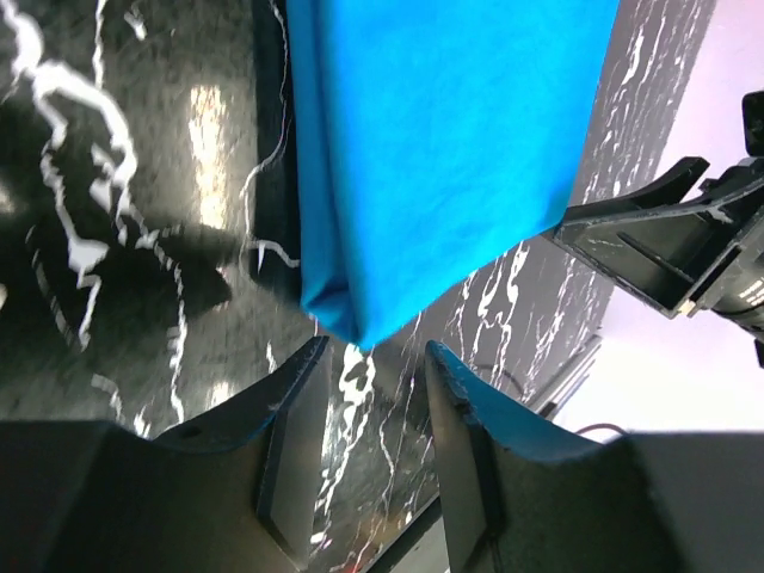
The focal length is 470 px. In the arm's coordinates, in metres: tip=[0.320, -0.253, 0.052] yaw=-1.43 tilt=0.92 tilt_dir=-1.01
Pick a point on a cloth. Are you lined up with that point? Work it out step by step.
Cloth: pixel (442, 112)
Going straight down, the gripper lands at: (300, 309)
Error right in the image ≈ 0.058 m
Error up in the image ≈ 0.063 m
Image right, in the arm's axes = (cos(yaw), sin(yaw)) = (cos(-1.43), sin(-1.43)) = (0.140, -0.990)
Image up, in the arm's axes = (-sin(yaw), cos(yaw)) = (0.990, 0.140)
Move = error right × image right + error up × image up = 0.058 × (0.140, -0.990) + 0.063 × (0.990, 0.140) = (0.070, -0.049) m
Target = tip + move = (0.320, -0.253) + (0.070, -0.049) = (0.390, -0.302) m
Length of the move = √(0.070² + (-0.049)²) = 0.085 m
Lined up (within 0.02 m)? 0.085 ≥ 0.02, so no
